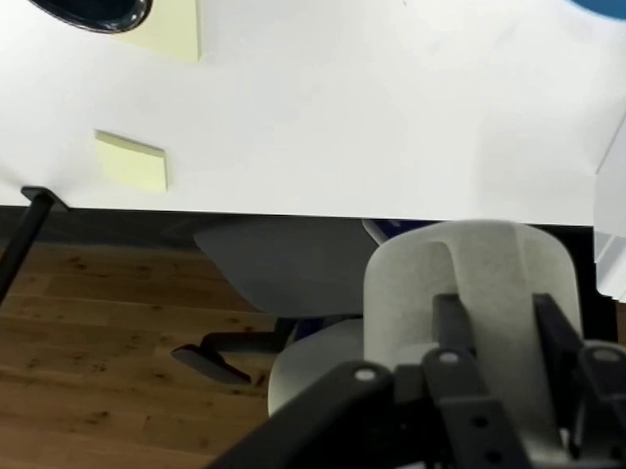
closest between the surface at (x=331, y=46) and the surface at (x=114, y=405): the surface at (x=331, y=46)
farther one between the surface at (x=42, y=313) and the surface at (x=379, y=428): the surface at (x=42, y=313)
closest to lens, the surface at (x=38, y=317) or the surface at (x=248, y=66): the surface at (x=248, y=66)
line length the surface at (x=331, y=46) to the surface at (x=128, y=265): 265 cm
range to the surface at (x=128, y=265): 298 cm
